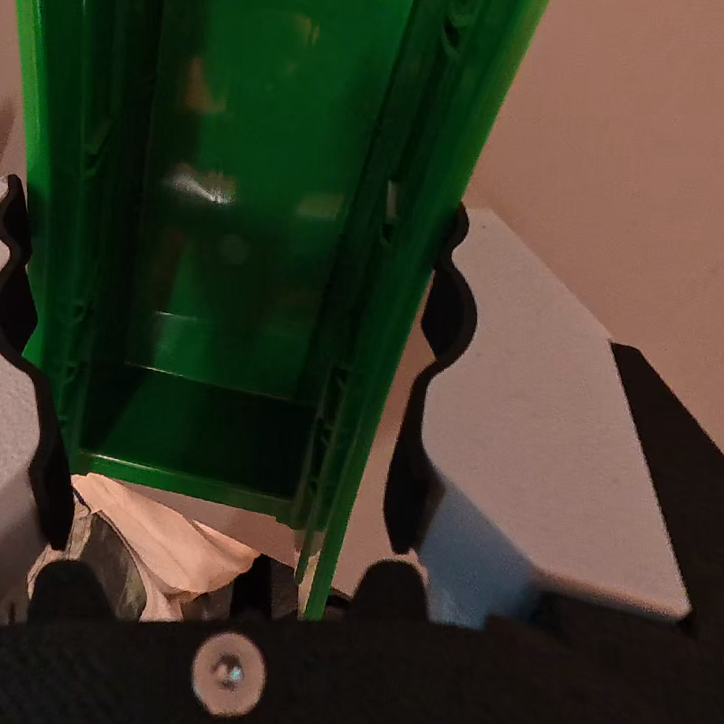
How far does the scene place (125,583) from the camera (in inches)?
21.67

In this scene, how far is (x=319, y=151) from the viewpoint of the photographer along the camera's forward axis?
0.625ft

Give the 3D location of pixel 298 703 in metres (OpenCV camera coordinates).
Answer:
(-0.006, 0.025, 0.054)

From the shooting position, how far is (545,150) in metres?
0.31

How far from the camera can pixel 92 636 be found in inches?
2.13

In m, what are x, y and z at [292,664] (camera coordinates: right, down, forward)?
(-0.007, 0.023, 0.056)

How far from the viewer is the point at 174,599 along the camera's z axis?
2.035 ft

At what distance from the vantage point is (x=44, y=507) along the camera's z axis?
7.1 cm

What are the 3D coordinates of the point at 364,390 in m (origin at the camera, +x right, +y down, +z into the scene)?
(-0.001, 0.005, 0.157)

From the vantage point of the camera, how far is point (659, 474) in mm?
82

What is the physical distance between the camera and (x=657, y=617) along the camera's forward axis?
0.07 m

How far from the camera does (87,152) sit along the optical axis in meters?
0.14
